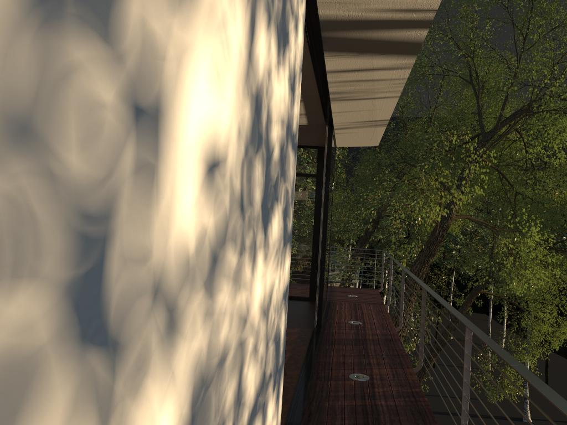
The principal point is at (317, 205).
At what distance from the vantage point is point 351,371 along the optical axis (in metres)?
4.33

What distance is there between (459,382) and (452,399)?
15.7 feet

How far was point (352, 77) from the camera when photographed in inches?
162

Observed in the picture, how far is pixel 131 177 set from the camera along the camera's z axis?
0.20m

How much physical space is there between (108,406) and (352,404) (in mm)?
3631

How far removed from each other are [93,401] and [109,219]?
2.7 inches

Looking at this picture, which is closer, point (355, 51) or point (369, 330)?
point (355, 51)

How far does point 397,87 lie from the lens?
465 centimetres

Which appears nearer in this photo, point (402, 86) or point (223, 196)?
point (223, 196)

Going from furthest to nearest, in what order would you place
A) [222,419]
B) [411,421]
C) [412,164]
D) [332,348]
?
[412,164], [332,348], [411,421], [222,419]

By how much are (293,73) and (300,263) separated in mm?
7217

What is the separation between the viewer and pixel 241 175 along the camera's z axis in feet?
1.34

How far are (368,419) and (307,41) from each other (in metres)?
2.54

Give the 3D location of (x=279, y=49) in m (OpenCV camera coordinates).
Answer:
(-0.04, -0.18, 0.58)

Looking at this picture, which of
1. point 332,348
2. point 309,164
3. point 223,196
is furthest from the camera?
point 309,164

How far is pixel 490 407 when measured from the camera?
31.5m

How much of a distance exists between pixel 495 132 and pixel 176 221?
43.8 ft

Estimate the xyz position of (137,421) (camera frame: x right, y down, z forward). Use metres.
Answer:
(-0.08, 0.10, 0.22)

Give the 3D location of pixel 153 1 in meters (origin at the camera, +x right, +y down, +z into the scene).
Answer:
(-0.07, -0.09, 0.22)

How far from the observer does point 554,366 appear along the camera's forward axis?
45.4 metres

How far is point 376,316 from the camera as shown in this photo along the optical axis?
22.4 feet

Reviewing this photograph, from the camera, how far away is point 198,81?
28 cm

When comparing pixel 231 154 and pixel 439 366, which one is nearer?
pixel 231 154
